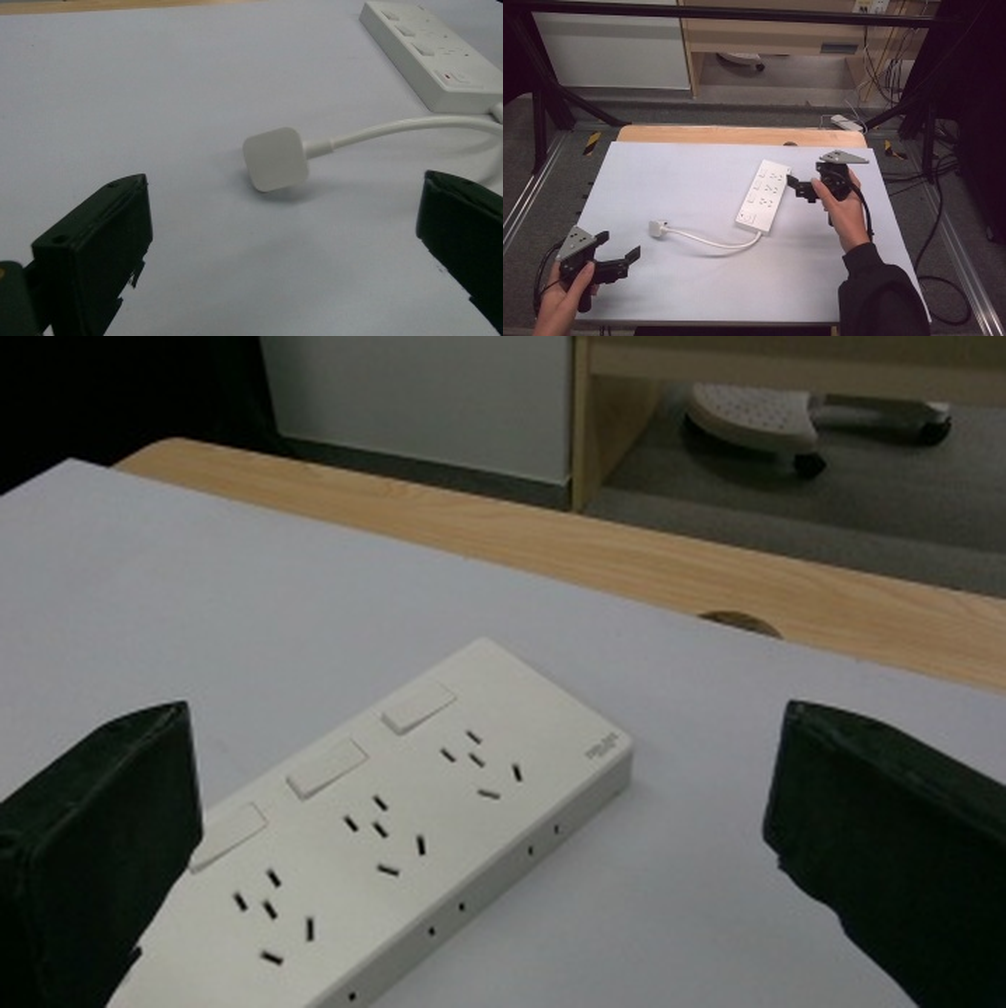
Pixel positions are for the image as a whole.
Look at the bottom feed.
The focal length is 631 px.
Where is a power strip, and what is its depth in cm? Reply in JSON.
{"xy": [394, 843], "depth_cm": 21.2}
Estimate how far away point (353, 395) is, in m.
1.639
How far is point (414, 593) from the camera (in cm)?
35.2
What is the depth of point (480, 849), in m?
0.207
